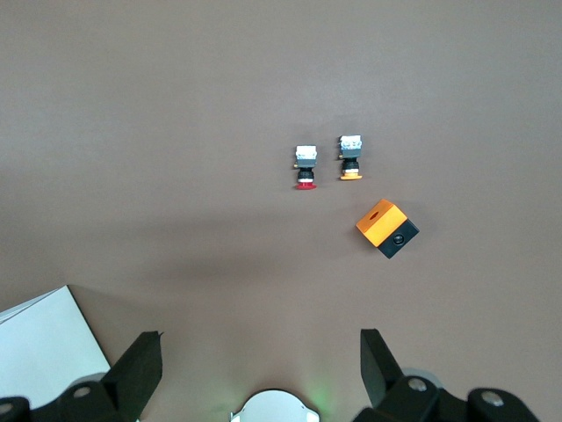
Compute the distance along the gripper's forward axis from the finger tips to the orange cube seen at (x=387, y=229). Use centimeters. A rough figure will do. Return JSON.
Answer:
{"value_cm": 40}
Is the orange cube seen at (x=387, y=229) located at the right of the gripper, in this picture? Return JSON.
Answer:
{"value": true}
